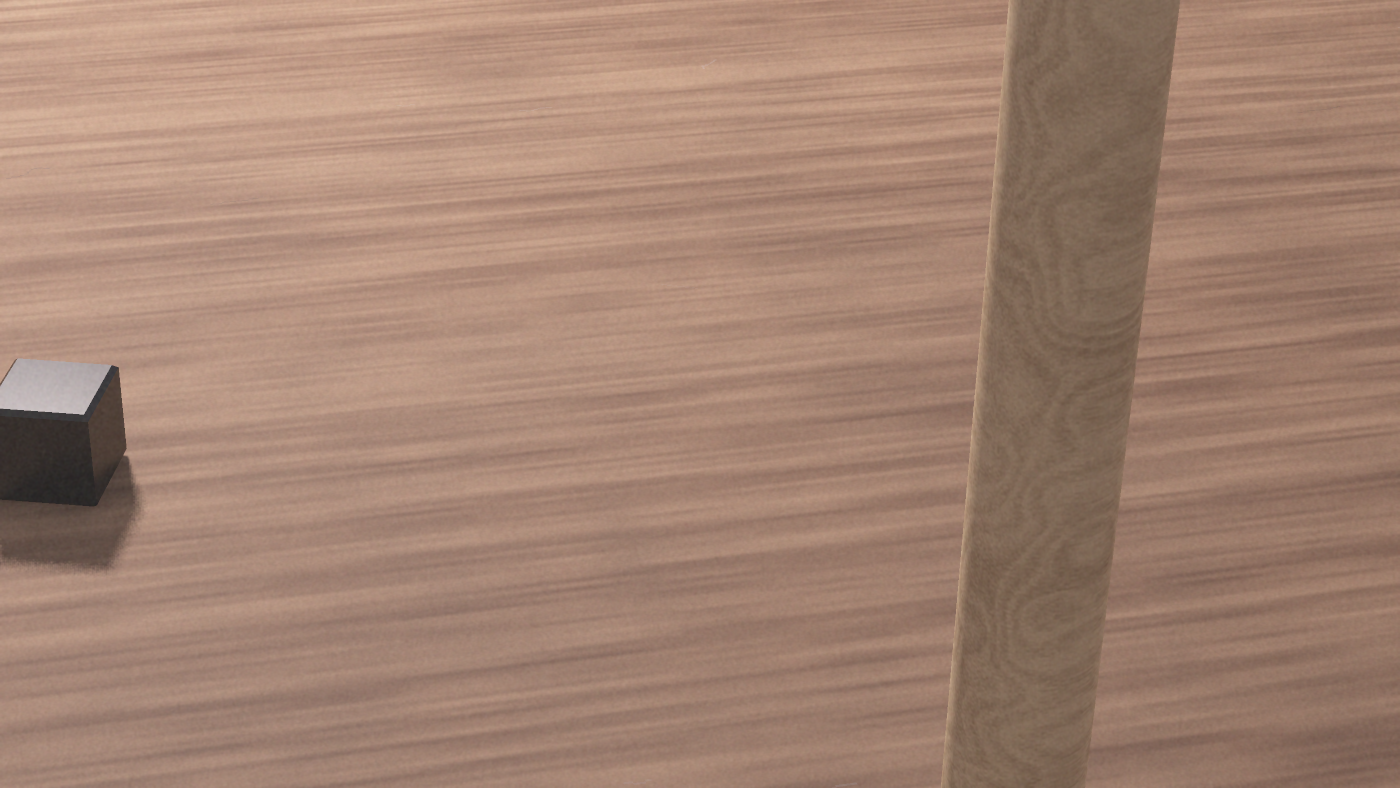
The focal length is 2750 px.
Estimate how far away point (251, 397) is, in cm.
74.7
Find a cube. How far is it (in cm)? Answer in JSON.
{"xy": [59, 431], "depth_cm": 68.7}
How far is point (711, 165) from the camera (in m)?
0.876
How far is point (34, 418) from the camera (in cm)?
68.5
